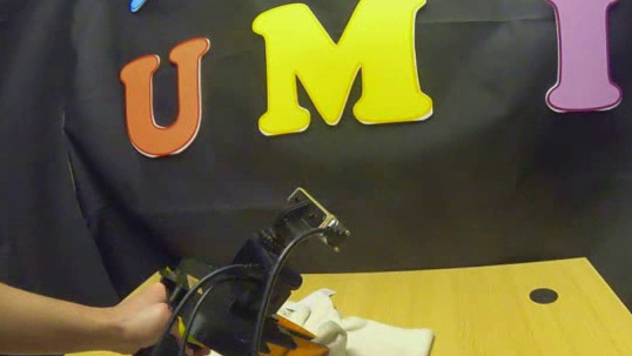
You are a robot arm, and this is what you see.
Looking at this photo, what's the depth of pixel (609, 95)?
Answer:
54.0 centimeters
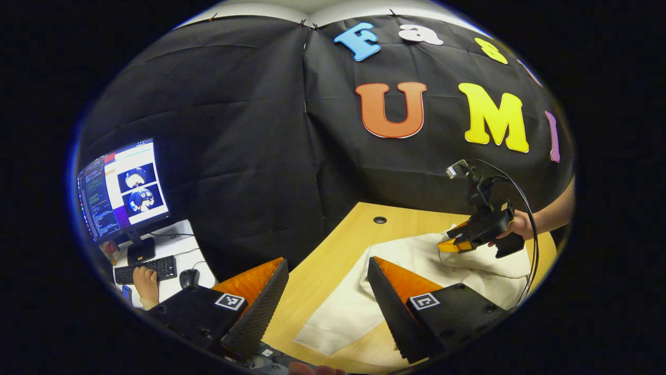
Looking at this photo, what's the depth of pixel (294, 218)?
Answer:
80.8 centimeters
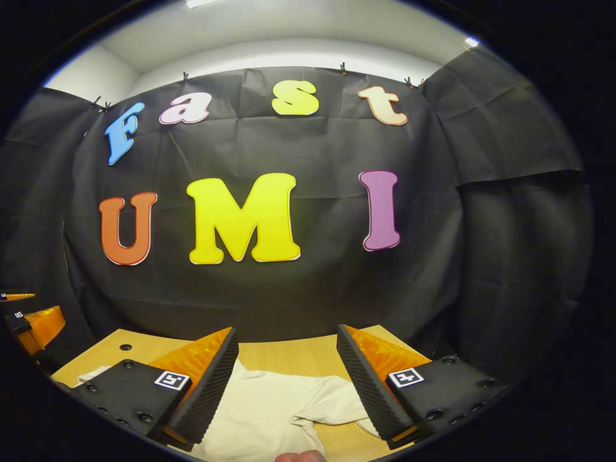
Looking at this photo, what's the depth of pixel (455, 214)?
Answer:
73.4 centimeters
